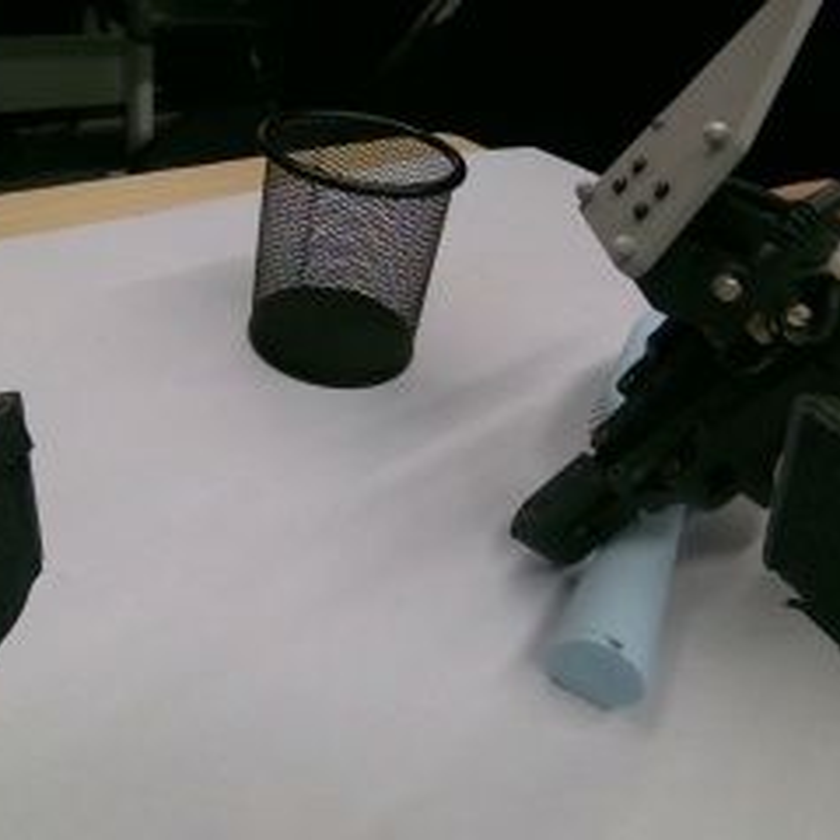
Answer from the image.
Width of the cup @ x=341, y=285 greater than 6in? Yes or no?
no

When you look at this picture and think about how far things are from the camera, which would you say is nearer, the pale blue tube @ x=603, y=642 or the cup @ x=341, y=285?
The pale blue tube is closer to the camera.

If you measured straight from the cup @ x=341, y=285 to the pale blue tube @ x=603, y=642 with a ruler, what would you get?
About 0.174m, straight-line.

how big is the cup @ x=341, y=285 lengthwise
0.127m.

